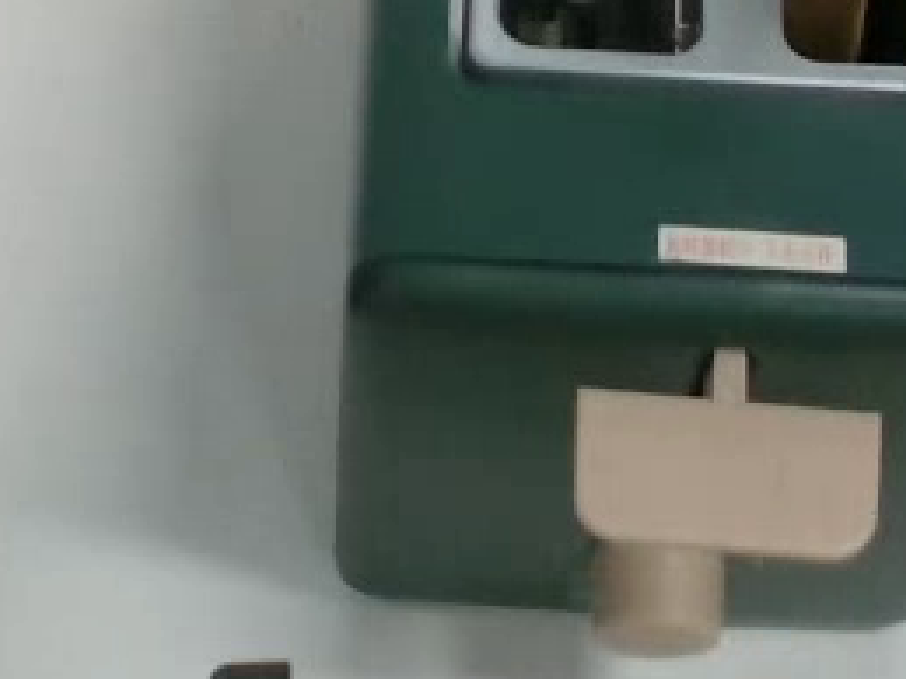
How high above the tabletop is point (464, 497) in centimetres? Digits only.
7.5

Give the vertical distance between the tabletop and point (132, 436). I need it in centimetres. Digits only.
0.0

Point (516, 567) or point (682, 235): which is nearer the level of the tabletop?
point (516, 567)

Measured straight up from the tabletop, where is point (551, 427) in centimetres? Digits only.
11.3

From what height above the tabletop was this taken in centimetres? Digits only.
45.5

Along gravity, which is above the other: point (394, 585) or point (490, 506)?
point (490, 506)

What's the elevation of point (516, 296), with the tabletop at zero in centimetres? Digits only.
15.5

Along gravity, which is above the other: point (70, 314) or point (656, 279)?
point (656, 279)

